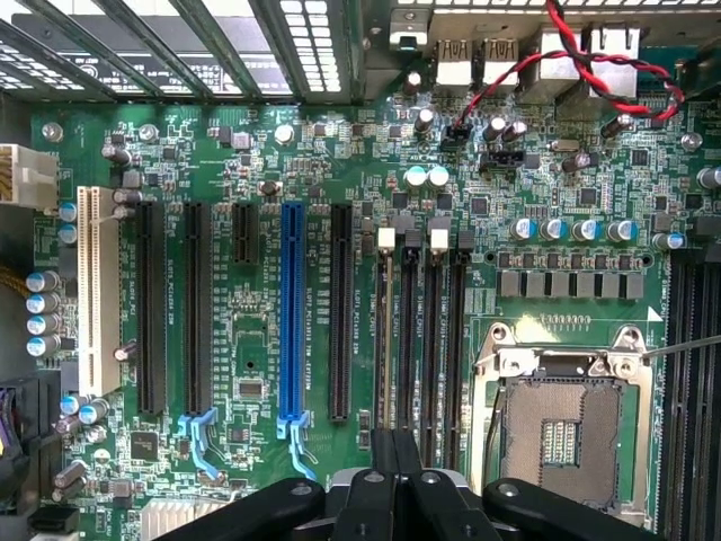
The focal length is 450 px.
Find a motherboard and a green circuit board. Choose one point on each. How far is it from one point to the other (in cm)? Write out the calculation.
Motherboard: pixel (291, 281), depth ~ 18.6 cm
Green circuit board: pixel (349, 154), depth ~ 18.9 cm
Gap in the image plane ~ 5.9 cm
Depth gap = 18.9 - 18.6 = 0.3 cm
Total distance = sqrt(gap in the image plane**2 + depth gap**2) = sqrt(5.9**2 + 0.3**2) = 5.9 cm
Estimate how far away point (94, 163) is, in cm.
19.1
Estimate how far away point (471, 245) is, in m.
0.170
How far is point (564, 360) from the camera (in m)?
0.190
